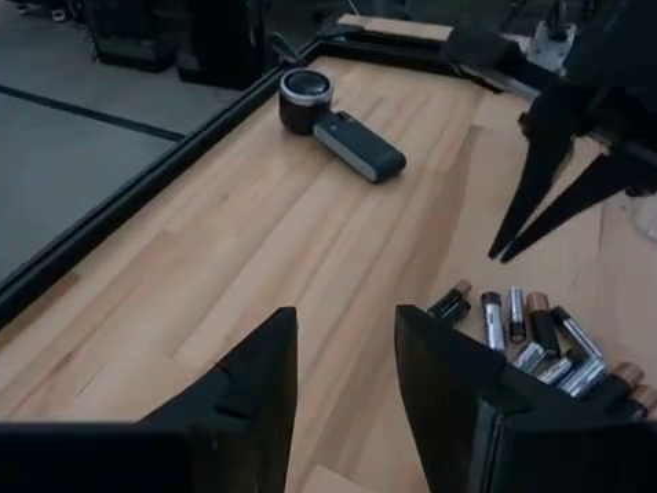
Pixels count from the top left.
Q1. How far is the spot at (138, 375) from where the picture was taken?
A1. Approximately 28.9 centimetres.

Q2. What distance is there between the spot at (97, 408) and the spot at (656, 54)?
A2. Estimated: 33.9 centimetres.

Q3. I need to know: is the spot at (568, 178) over 83 centimetres from the camera?
A3. No

Q4. As seen in the photo, which lies farther from the camera: the spot at (656, 54) or the spot at (183, 291)?
A4. The spot at (183, 291), by depth.

Q5. Checking: how far is the spot at (145, 121) from my camera right now?
A5. It's 216.2 centimetres away.

